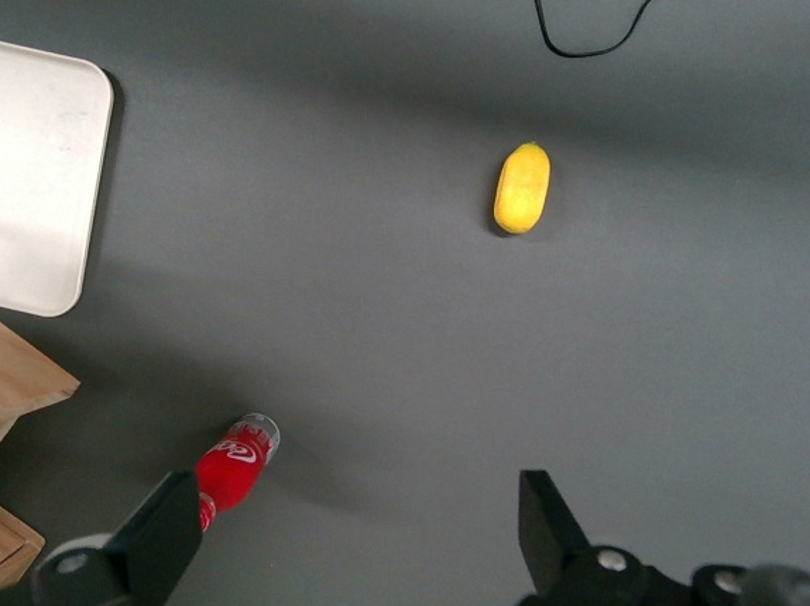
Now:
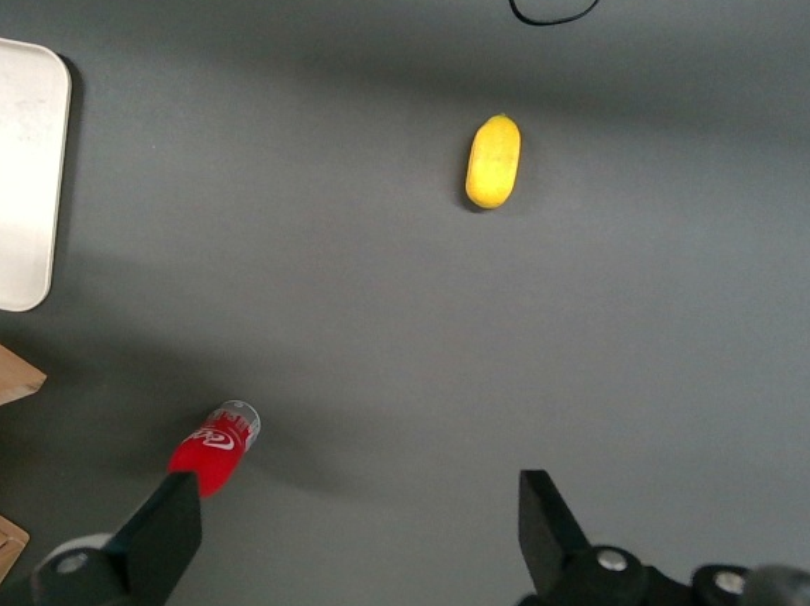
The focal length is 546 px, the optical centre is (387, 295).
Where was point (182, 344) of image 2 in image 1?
[207, 355]
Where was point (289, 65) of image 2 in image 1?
[326, 87]
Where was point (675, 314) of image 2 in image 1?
[697, 345]
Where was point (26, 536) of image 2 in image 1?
[42, 540]
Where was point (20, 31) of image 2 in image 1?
[67, 46]
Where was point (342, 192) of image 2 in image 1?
[371, 212]
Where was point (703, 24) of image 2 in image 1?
[732, 61]
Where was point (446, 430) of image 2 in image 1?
[465, 452]
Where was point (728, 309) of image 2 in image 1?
[751, 342]
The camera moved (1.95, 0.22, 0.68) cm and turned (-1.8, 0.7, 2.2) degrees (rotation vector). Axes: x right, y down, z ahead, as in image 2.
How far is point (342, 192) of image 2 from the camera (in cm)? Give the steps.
In image 1: (371, 212)
Lens distortion: small
Corrected for the turn = (371, 212) rotated by (1.8, -0.7, -2.2) degrees = (361, 195)
Parallax in x = 361 - 342 = 19 px
Pixels from centre = 361 - 387 = -26 px
Depth = (focal length * move right - pixels from centre * move ahead) / parallax = (546 * 1.95 - (-26) * 0.68) / 19 = (1064.7 - (-17.68)) / 19 = 1082.38 / 19 = 57.0 cm
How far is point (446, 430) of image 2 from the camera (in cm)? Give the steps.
In image 1: (465, 452)
Lens distortion: small
Corrected for the turn = (465, 452) rotated by (1.8, -0.7, -2.2) degrees = (463, 430)
Parallax in x = 463 - 446 = 17 px
Pixels from centre = 463 - 387 = 76 px
Depth = (focal length * move right - pixels from centre * move ahead) / parallax = (546 * 1.95 - 76 * 0.68) / 17 = (1064.7 - 51.68) / 17 = 1013.02 / 17 = 59.6 cm
